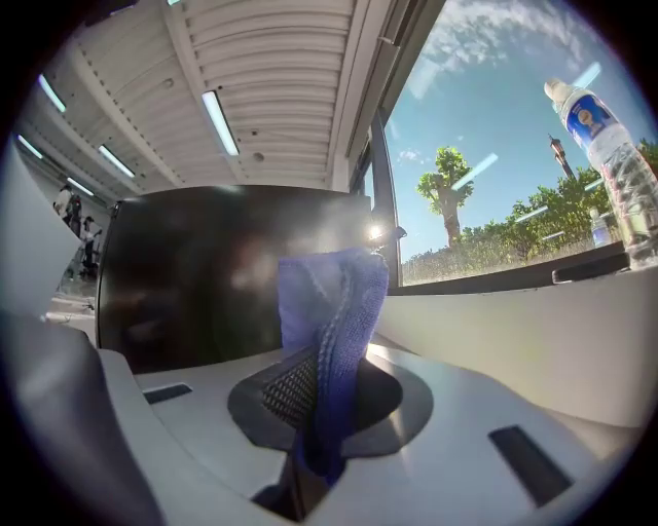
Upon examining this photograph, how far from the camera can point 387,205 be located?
105.9cm

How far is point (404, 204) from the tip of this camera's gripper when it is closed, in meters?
1.141

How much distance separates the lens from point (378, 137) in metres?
1.208

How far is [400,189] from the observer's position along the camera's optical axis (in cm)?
105.2

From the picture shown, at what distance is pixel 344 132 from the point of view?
1883mm

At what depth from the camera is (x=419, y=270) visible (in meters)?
0.848

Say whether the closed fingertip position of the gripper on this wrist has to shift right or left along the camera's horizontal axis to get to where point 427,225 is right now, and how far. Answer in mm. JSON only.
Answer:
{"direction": "right", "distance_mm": 553}

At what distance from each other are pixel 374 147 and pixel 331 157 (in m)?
1.634

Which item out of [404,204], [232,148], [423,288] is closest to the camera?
[423,288]

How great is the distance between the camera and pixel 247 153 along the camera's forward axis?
2.487m

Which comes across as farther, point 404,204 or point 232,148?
point 232,148

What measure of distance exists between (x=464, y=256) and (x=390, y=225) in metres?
0.548

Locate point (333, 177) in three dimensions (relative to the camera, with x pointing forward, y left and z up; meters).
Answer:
(2.210, -0.002, 1.356)

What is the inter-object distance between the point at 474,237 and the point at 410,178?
65.0cm

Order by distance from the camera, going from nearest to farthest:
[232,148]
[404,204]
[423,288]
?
[423,288], [404,204], [232,148]

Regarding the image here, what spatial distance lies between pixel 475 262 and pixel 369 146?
5.021ft

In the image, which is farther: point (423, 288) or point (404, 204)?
point (404, 204)

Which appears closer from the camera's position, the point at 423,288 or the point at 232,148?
the point at 423,288

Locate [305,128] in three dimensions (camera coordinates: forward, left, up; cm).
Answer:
(208.2, 46.0, 227.2)

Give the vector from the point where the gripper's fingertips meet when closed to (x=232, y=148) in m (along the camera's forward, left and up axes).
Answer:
(1.868, 1.682, 2.014)

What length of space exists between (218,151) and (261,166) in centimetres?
97.5

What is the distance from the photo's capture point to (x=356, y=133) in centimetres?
181.5

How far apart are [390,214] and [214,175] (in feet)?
13.835

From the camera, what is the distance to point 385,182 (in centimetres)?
109.7

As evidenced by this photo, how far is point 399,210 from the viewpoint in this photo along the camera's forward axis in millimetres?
1057

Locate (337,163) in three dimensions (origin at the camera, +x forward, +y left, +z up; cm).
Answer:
(229.1, -6.9, 166.5)
